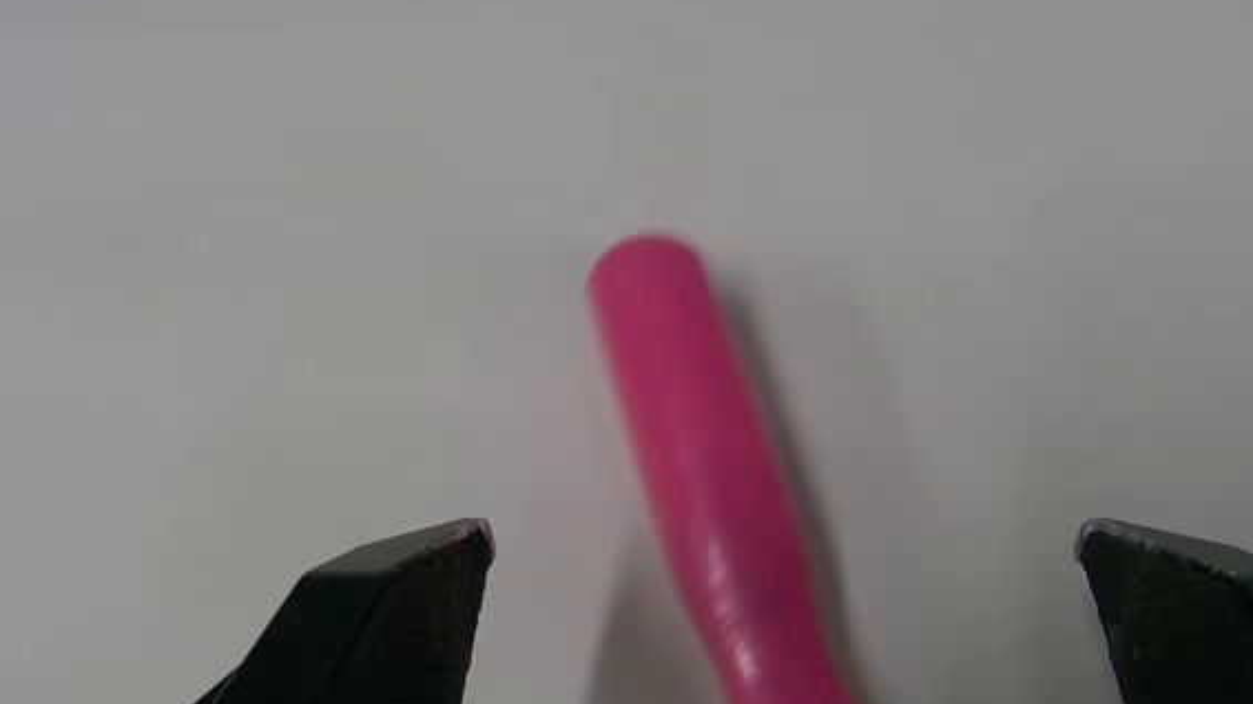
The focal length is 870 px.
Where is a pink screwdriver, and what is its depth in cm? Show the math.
Position in the image: (725, 510)
Edges: (706, 644), (816, 608)
Size in the image = sqrt((816 - 706)^2 + (644 - 608)^2) = 116 px
Actual size: about 1.6 cm
Distance from the camera = focal length * actual size / size in the image = 870 * 1.6 / 116 = 12.0 cm
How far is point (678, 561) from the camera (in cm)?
12.1
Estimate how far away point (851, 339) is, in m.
0.142
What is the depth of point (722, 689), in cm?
11.9
